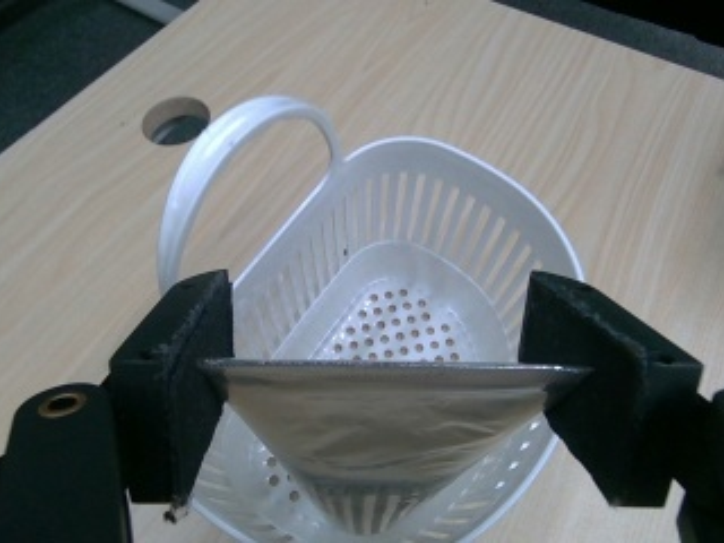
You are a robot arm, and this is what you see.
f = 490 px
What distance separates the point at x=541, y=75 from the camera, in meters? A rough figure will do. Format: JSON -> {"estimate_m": 0.37}
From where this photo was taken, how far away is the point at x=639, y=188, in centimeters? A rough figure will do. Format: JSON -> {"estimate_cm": 32}
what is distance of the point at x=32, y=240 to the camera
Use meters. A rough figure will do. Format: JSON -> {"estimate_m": 0.30}
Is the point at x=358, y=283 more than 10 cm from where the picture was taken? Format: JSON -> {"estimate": true}
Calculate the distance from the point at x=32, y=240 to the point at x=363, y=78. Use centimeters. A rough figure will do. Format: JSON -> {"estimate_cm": 25}
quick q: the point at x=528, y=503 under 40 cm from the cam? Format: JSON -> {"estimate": true}
